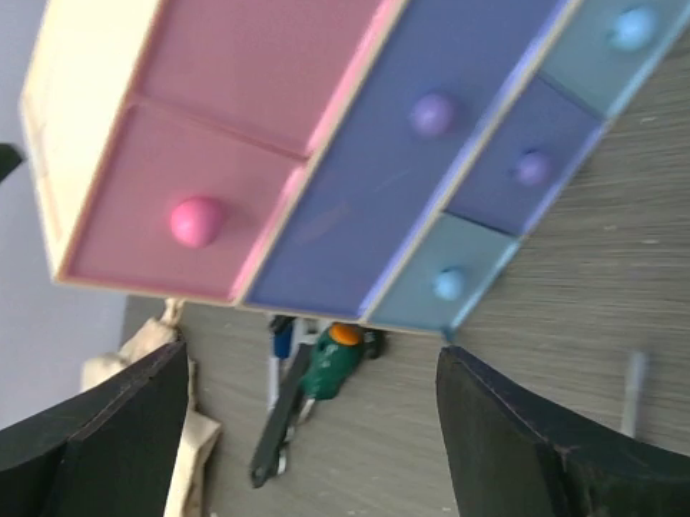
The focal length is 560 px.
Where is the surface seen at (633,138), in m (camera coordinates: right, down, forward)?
(0.149, -0.062, 0.300)

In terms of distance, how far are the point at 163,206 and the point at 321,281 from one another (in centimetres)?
9.1

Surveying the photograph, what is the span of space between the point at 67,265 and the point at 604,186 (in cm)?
26.5

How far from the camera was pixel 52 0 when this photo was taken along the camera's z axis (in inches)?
11.51

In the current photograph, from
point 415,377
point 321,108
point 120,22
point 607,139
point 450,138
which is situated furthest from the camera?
point 415,377

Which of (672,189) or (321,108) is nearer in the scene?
(321,108)

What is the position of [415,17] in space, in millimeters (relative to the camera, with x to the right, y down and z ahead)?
(26, -90, 218)

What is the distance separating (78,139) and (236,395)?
1.196ft

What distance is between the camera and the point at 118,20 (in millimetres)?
201

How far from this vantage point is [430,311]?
13.21 inches

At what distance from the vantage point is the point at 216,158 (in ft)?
0.693

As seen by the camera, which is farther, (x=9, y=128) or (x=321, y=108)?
(x=9, y=128)

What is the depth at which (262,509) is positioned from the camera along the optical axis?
473mm

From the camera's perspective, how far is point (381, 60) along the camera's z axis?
0.221 meters

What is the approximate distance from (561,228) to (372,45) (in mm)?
165

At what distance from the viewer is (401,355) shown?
0.389 meters

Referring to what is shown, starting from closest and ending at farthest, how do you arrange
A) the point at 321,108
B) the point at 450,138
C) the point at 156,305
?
the point at 321,108 → the point at 450,138 → the point at 156,305

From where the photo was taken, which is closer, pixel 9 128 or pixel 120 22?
pixel 120 22

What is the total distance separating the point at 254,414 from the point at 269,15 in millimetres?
392

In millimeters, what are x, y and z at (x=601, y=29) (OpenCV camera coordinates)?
(117, -104, 265)

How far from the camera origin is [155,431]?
117mm

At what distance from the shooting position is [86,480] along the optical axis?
0.082 metres
